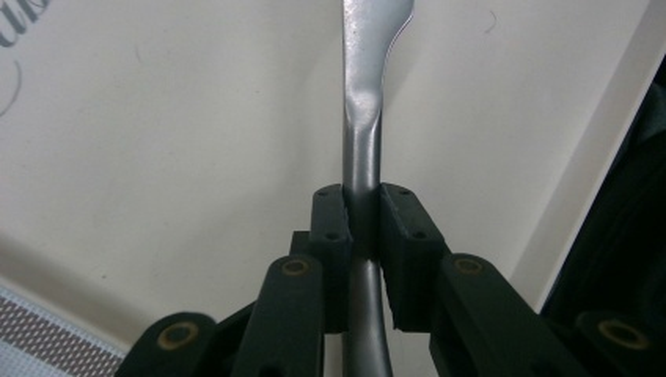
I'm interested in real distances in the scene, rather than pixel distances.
Q1. Please estimate how far point (148,314) lies from point (66,278).
A1. 2.9 cm

Q2. Point (71,165) is less than 5.7 cm from camera, true? (Y/N)
A2. N

Q3. At what distance from the camera does point (66,278) appear?
A3. 11.3 cm

Q4. What is the depth value of point (519,24)?
A4. 15.3 cm

Q5. What distance separates point (182,335) from the camera?
A5. 5.5 cm

Q6. Estimate how far from the lens point (270,151) is.
A6. 12.9 cm

